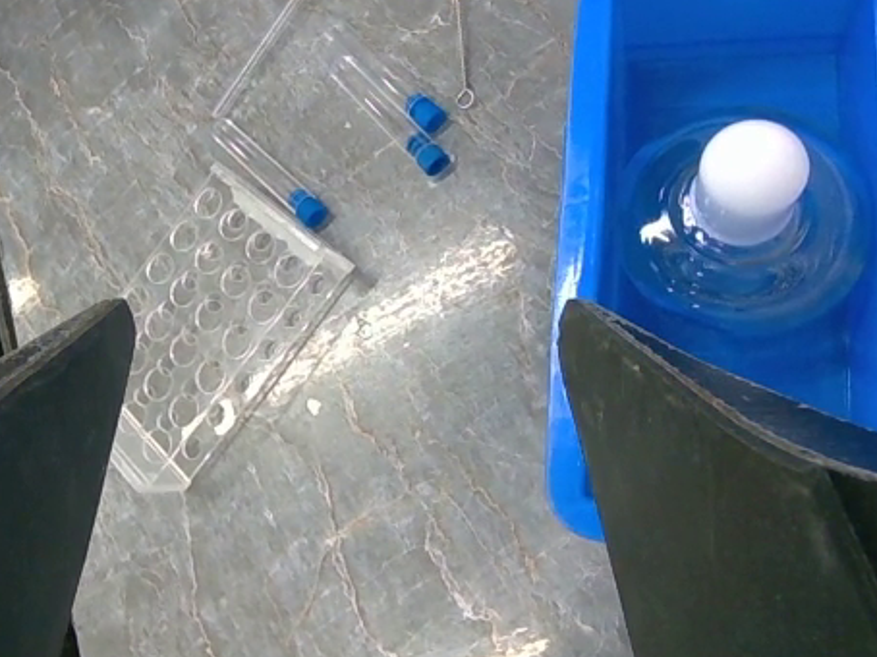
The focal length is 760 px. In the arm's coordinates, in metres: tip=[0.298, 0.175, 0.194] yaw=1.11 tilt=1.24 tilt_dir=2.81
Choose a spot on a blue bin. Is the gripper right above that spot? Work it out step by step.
Blue bin: at (823, 20)
Where the gripper would land: (499, 416)
Error right in the image ≈ 0.136 m
Error up in the image ≈ 0.131 m
Image right, in the arm's axes = (cos(yaw), sin(yaw)) = (cos(1.11), sin(1.11)) = (0.445, 0.896)
Image up, in the arm's axes = (-sin(yaw), cos(yaw)) = (-0.896, 0.445)
Move = error right × image right + error up × image up = 0.136 × (0.445, 0.896) + 0.131 × (-0.896, 0.445) = (-0.057, 0.180) m
New position = tip + move = (0.298, 0.175) + (-0.057, 0.180) = (0.241, 0.355) m
Length of the move = √((-0.057)² + 0.180²) = 0.189 m
Lined up (within 0.02 m)? 0.189 ≥ 0.02, so no
